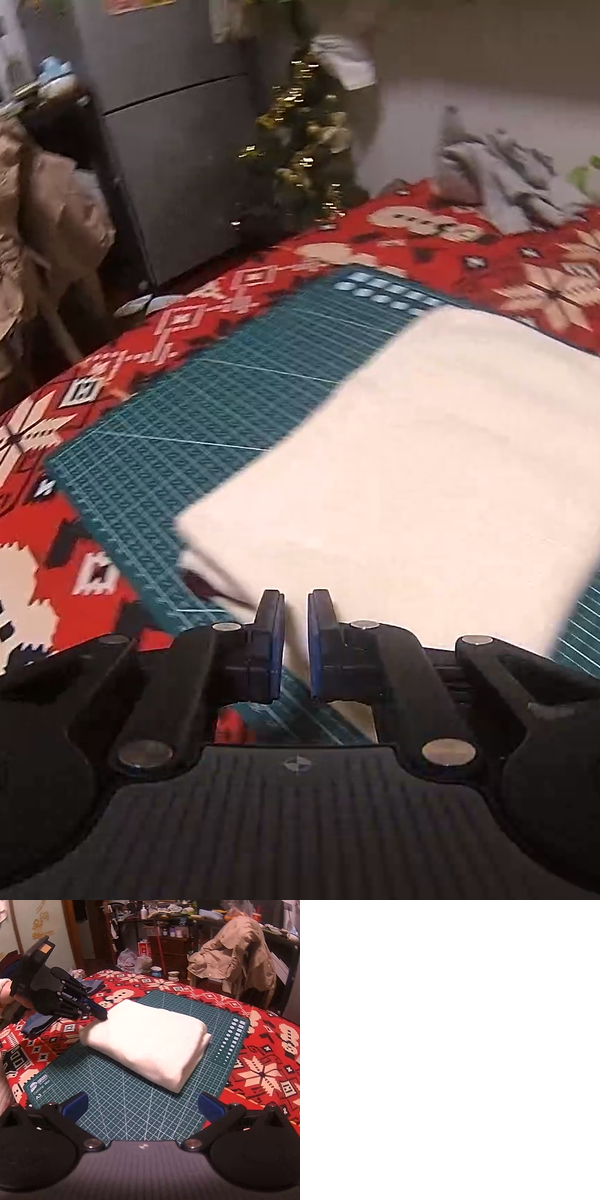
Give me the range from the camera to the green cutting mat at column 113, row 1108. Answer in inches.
9.4
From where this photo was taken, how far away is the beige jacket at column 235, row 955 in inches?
29.9
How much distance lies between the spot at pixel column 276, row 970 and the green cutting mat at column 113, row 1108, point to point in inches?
63.6
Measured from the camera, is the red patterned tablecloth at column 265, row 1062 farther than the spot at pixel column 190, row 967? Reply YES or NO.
NO
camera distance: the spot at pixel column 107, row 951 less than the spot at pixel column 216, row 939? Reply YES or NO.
NO
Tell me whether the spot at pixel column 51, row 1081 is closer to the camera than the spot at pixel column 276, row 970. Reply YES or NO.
YES
